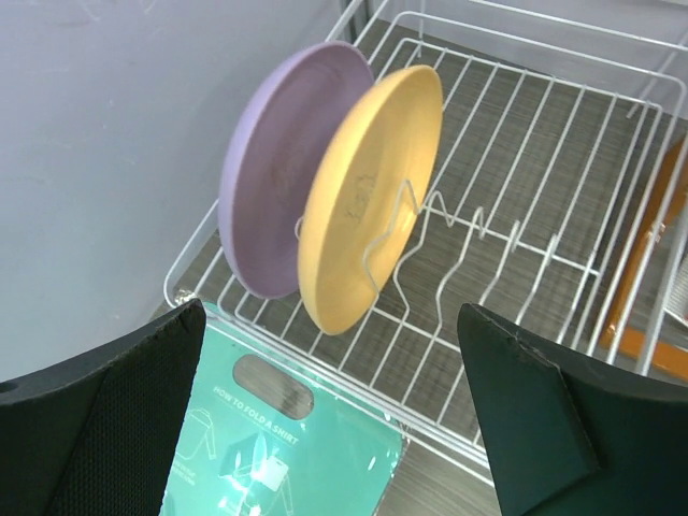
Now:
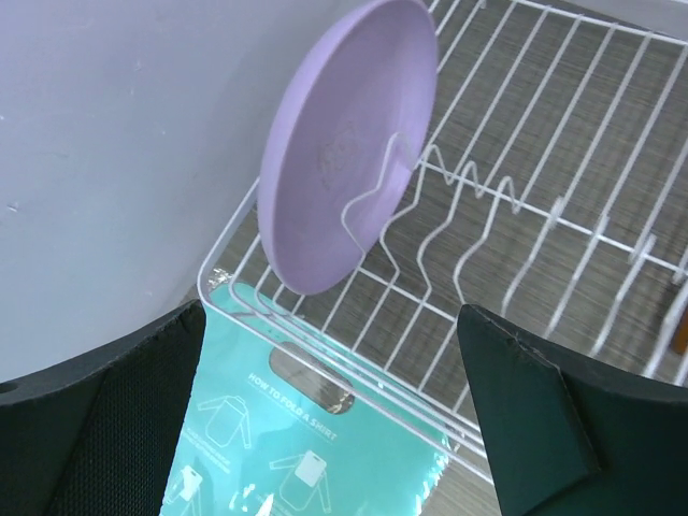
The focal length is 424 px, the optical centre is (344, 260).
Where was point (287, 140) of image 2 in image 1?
[242, 157]
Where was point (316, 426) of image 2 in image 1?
[278, 432]
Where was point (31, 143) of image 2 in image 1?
[12, 167]
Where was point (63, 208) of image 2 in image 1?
[38, 228]
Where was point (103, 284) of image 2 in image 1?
[72, 303]
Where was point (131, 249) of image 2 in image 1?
[101, 270]
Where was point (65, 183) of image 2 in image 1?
[41, 204]
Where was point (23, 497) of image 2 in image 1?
on the gripper
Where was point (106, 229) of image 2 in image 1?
[78, 250]
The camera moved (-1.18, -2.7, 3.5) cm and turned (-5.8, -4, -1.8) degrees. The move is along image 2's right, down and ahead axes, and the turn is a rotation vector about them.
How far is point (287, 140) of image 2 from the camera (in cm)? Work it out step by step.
Same point in image 1: (242, 157)
Lens distortion: small
Corrected for the turn = (242, 157) rotated by (5.8, 4, 1.8) degrees = (274, 109)
Parallax in y = 109 - 140 = -31 px
Pixels from centre = 109 - 260 = -151 px
Depth = (focal length * move down - pixels from centre * move ahead) / parallax = (424 * (-2.7) - (-151) * 3.5) / (-31) = (-1144.8 - (-528.5)) / (-31) = -616.3 / (-31) = 19.9 cm
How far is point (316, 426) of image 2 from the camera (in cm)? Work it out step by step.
Same point in image 1: (278, 432)
Lens distortion: small
Corrected for the turn = (278, 432) rotated by (5.8, 4, 1.8) degrees = (305, 381)
Parallax in y = 381 - 426 = -45 px
Pixels from centre = 381 - 260 = 121 px
Depth = (focal length * move down - pixels from centre * move ahead) / parallax = (424 * (-2.7) - 121 * 3.5) / (-45) = (-1144.8 - 423.5) / (-45) = -1568.3 / (-45) = 34.9 cm
